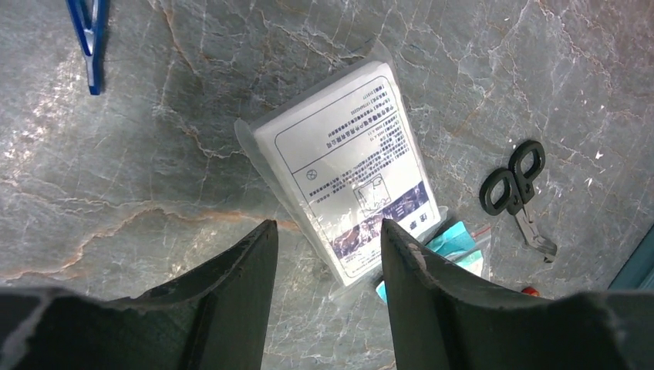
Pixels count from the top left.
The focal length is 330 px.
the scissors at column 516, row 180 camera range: 9 inches
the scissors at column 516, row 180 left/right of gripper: right
